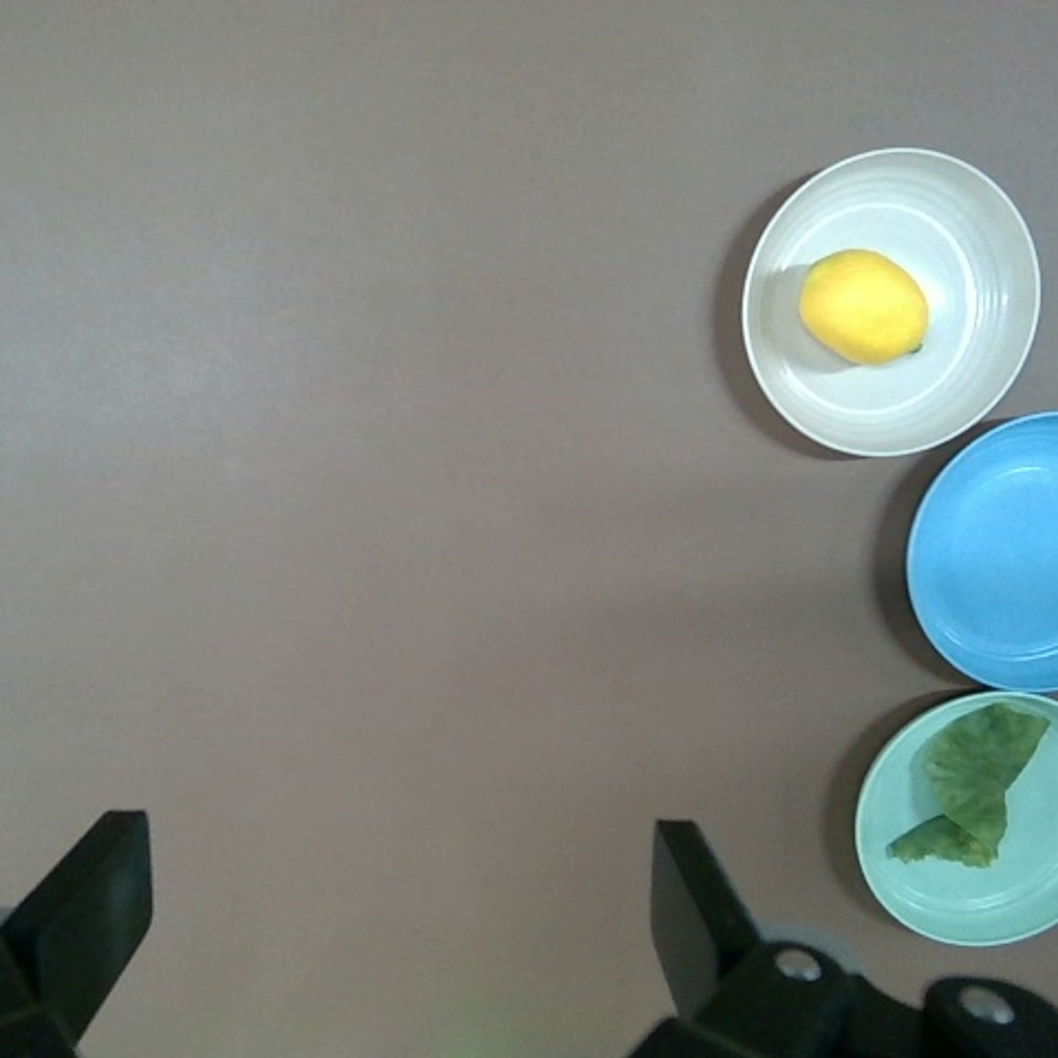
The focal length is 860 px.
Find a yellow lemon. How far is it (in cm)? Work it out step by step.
Position in the image: (860, 305)
Endpoints: (804, 277), (923, 337)
Apparent size = sqrt((923 - 804)**2 + (337 - 277)**2) = 133 px
Physical size ~ 8.0 cm
Distance from the camera = focal length * physical size / apparent size = 860 * 8.0 / 133 = 51.7 cm
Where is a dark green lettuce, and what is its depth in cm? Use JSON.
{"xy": [962, 785], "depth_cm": 62.3}
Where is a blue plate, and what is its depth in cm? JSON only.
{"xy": [1034, 552], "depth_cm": 60.1}
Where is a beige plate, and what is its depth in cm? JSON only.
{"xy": [893, 395], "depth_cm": 58.1}
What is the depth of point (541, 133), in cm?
56.2
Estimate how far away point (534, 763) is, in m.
0.628
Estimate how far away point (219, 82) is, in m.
0.554
